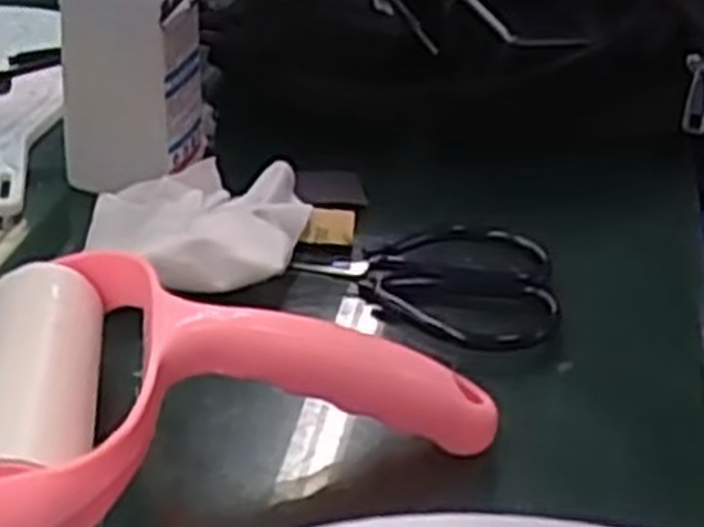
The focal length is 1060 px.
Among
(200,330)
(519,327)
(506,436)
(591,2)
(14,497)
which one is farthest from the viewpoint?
(591,2)

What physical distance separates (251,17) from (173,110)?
0.08 metres

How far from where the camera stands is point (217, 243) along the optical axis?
43.6 cm

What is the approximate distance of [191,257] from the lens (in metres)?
0.43

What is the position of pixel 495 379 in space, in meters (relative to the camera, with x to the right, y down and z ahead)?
(0.053, 0.044, 0.415)

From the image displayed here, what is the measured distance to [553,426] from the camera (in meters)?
0.40

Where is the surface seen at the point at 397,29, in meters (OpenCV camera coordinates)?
(0.023, -0.120, 0.549)

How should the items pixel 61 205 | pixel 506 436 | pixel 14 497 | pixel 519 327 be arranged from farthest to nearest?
pixel 61 205, pixel 519 327, pixel 506 436, pixel 14 497

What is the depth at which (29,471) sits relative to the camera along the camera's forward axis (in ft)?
0.96

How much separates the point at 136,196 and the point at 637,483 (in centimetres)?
23.9

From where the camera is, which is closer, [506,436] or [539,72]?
[506,436]

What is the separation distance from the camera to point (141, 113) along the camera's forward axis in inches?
18.87

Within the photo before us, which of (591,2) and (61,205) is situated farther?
(591,2)

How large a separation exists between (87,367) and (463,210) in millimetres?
275

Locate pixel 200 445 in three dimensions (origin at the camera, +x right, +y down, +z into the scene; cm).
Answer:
(-5.3, 6.3, 36.9)

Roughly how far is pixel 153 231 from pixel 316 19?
15.4 cm

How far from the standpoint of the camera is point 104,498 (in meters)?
0.30

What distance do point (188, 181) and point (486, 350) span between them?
0.517 feet

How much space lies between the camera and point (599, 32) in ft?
1.82

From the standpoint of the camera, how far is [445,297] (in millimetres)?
446

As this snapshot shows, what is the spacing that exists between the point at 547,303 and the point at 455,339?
0.135ft

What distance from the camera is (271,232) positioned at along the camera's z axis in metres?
0.45

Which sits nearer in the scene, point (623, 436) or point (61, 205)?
point (623, 436)
